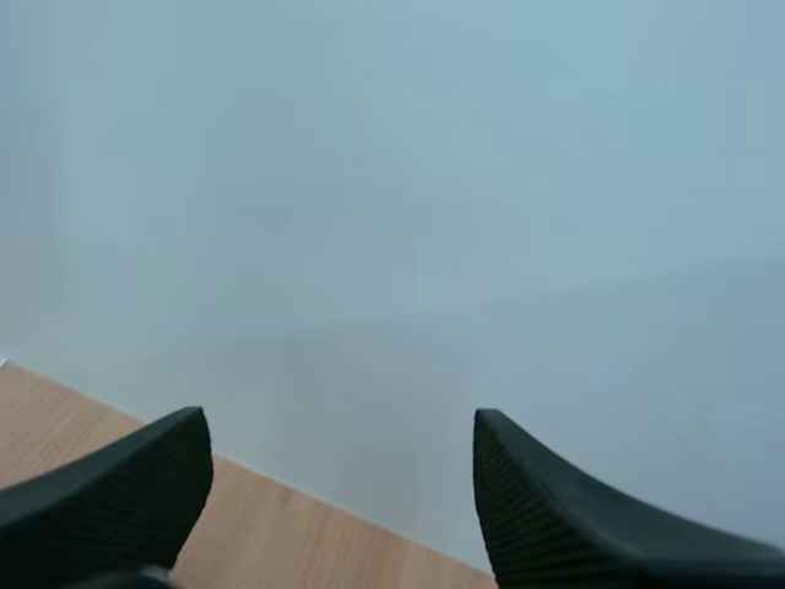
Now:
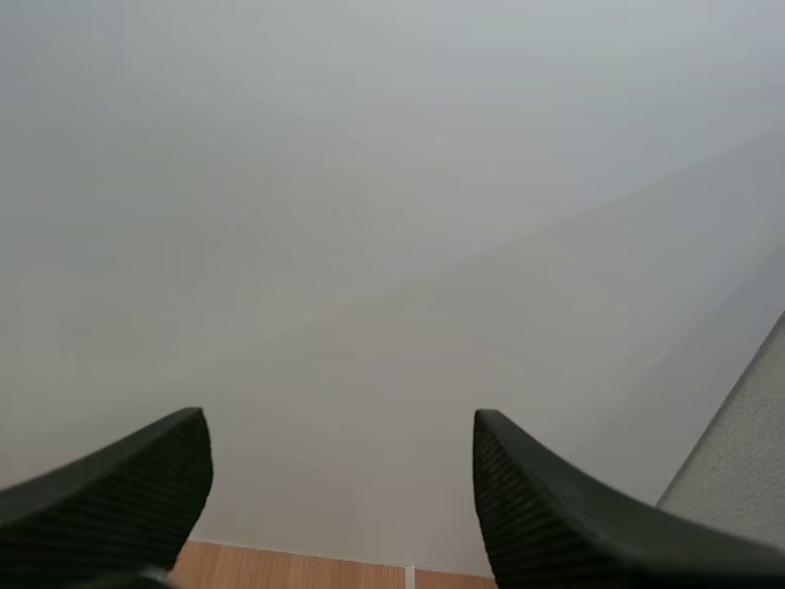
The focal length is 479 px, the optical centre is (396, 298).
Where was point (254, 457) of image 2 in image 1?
[345, 456]
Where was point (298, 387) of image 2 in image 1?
[411, 394]
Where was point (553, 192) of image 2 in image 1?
out of view
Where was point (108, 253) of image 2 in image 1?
[194, 196]
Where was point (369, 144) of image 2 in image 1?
[592, 69]
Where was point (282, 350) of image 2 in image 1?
[398, 348]
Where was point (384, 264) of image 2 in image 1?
[566, 260]
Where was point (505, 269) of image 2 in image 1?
[761, 294]
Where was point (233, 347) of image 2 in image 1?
[337, 334]
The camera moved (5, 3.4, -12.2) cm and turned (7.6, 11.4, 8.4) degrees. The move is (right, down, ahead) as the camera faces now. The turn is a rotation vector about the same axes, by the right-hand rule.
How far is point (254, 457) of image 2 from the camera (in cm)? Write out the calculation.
Match in image 1: (345, 456)
Lens distortion: small
Without the rotation = (345, 456) rotated by (-7.6, -11.4, -8.4) degrees = (271, 552)
Disparity in y = 552 - 457 = 95 px
Pixels from centre = 552 - 298 = 254 px
Depth = (focal length * move down - pixels from centre * move ahead) / disparity = (479 * 3.4 - 254 * (-12.2)) / 95 = (1628.6 - (-3098.8)) / 95 = 4727.4 / 95 = 49.8 cm
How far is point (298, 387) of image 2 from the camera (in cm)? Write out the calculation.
Match in image 1: (411, 394)
Lens distortion: small
Without the rotation = (411, 394) rotated by (-7.6, -11.4, -8.4) degrees = (333, 467)
Disparity in y = 467 - 387 = 80 px
Pixels from centre = 467 - 298 = 169 px
Depth = (focal length * move down - pixels from centre * move ahead) / disparity = (479 * 3.4 - 169 * (-12.2)) / 80 = (1628.6 - (-2061.8)) / 80 = 3690.4 / 80 = 46.1 cm
